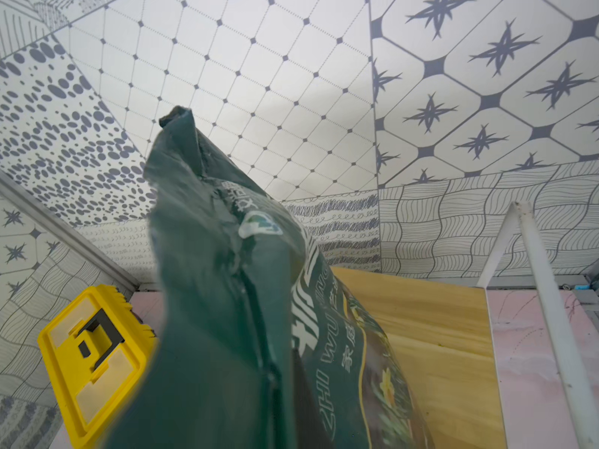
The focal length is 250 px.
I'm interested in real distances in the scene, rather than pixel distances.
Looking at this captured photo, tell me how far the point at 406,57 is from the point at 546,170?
0.28 metres

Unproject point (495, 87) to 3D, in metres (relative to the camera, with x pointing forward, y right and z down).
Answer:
(0.333, 0.243, -0.160)

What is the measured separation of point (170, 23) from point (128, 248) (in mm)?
594

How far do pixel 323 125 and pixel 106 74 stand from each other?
1.096ft

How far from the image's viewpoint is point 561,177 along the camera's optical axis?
41.6cm

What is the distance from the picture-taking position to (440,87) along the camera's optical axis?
1.097 feet

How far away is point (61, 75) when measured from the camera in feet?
1.17

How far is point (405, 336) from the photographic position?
0.34 m

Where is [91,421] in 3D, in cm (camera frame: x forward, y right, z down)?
(39.0, -34.2, 30.2)

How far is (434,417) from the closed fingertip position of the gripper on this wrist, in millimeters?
283

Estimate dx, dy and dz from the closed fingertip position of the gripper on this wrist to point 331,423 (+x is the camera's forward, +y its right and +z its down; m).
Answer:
(0.026, 0.022, 0.038)

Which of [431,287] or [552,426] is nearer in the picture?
[431,287]

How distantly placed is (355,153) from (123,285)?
835 millimetres

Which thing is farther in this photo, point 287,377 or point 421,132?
point 421,132

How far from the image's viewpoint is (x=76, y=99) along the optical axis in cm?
38.0

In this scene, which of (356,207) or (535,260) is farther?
(356,207)

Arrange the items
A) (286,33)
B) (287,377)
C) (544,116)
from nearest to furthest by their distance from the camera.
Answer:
(287,377) → (286,33) → (544,116)

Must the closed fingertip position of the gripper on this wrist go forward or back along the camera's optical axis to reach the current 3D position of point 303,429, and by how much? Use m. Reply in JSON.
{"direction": "back", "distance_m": 0.036}

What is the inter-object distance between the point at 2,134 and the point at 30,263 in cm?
30.0

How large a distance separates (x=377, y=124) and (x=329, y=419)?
0.35 metres

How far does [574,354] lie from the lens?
16.8 cm

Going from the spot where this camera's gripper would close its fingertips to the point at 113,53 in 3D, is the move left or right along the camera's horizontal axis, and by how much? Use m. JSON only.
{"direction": "left", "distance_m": 0.253}

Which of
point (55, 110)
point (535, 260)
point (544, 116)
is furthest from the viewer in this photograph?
point (55, 110)

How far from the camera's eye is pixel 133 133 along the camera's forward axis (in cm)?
41.6

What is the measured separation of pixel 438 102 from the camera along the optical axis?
347 mm

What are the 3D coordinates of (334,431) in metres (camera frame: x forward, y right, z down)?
(0.121, 0.016, 0.091)

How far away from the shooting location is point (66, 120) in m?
0.41
